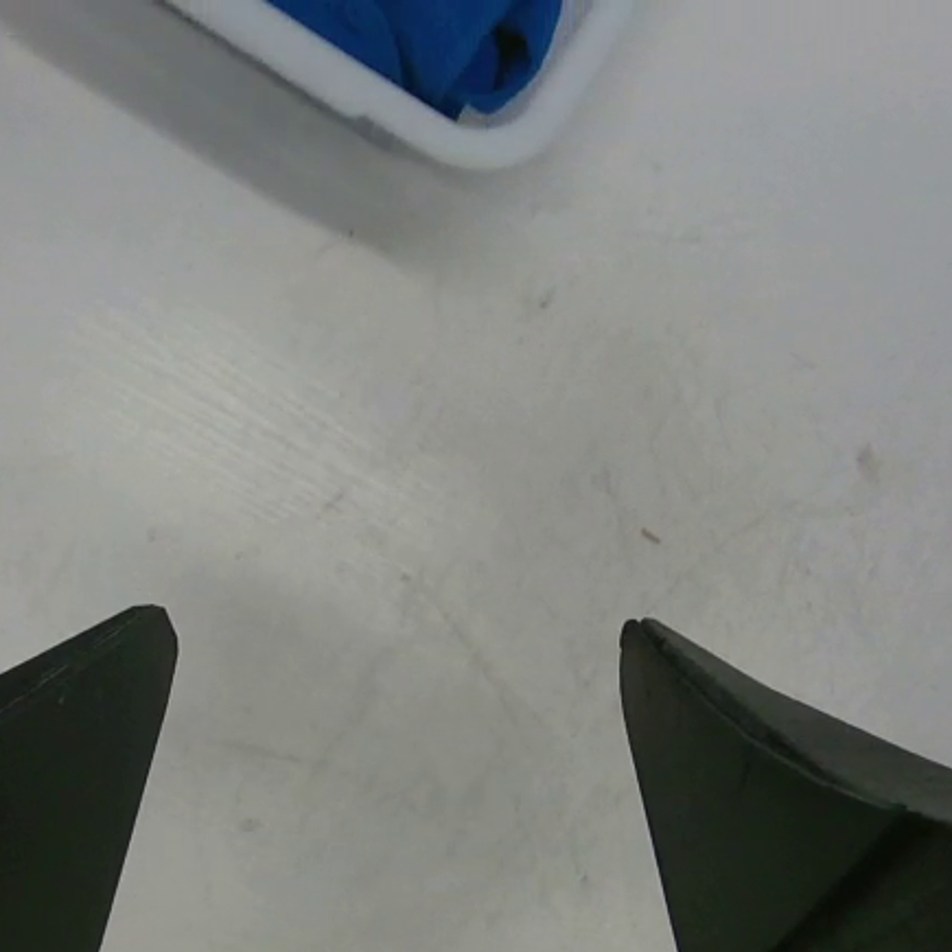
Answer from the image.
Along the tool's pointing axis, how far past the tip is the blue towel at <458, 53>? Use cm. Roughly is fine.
23
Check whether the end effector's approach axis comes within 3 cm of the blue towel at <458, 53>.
Yes
